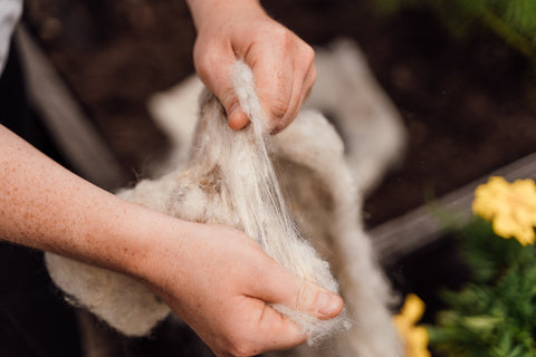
Estimate, in the real 3D scene, the distance from the stretched wool strand at (273, 209) to pixel (438, 254). (in cm) Round it. Number only.
Answer:
28
Find the distance between pixel (225, 87) and pixel (166, 242). (in cm) Round it. Number only.
Answer:
12
What's the z-distance of the stretched wool strand from the camera in cm? Round it. Number only.
Answer:
46
How much further from the camera does pixel (438, 254) appear to be than pixel (166, 242) in cm? Round it. Number only.
Answer:
25
What is the distance between the camera and pixel (225, 87) in cm? Round it. Number only.
Answer:
46
In this picture, how far from the camera is pixel (27, 172) in cm? Round it. Number only.
Answer:
43
